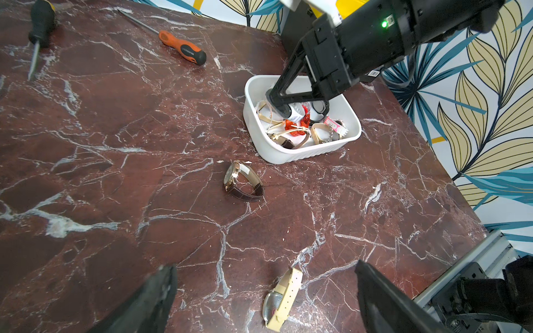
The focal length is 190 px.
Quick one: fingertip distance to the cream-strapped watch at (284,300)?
Estimated at 16.9 cm.

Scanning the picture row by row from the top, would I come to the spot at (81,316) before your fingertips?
No.

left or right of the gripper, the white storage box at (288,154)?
Right, as far as I can tell.

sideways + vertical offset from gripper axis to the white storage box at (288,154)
It's 3.8 cm right and 3.8 cm down.

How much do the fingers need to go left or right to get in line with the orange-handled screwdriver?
It's 17.0 cm left.

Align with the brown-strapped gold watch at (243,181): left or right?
Left, judging by the image.

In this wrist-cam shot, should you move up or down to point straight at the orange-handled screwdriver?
Up, in the camera frame.

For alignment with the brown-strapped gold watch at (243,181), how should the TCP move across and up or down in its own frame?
Shift 3.8 cm left and 7.9 cm down.

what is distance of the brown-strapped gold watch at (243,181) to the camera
The depth is 31.8 cm.

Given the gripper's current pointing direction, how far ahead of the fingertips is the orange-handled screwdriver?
About 37.2 cm along the axis.

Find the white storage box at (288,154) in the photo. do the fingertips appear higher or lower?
The fingertips are lower in the photo.

